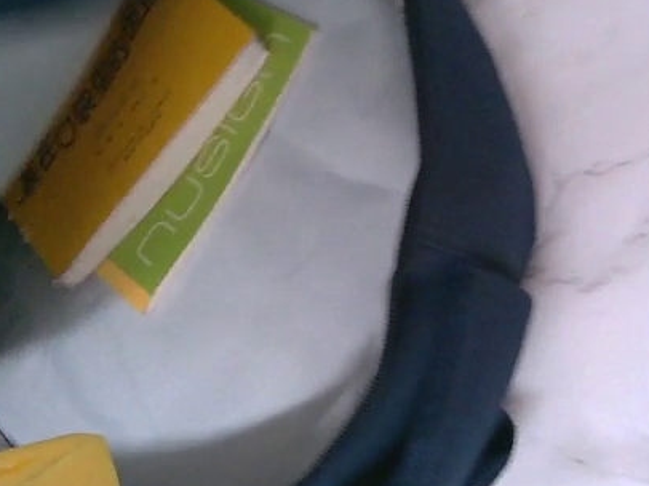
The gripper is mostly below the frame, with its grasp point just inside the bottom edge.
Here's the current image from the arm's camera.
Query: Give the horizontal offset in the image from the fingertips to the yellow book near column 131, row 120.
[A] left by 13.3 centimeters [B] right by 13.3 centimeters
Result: [A] left by 13.3 centimeters
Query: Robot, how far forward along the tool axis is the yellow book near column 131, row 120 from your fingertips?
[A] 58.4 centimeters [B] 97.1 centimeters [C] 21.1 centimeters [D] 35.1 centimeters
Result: [C] 21.1 centimeters
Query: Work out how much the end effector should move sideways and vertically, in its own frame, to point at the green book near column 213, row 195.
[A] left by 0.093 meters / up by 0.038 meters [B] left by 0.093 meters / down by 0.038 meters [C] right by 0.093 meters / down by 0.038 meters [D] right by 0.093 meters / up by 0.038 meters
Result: [B] left by 0.093 meters / down by 0.038 meters
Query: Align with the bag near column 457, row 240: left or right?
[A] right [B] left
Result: [A] right
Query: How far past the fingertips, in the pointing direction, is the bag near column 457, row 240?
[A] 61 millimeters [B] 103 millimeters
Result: [B] 103 millimeters
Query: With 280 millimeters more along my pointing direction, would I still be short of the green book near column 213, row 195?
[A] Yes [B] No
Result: [B] No
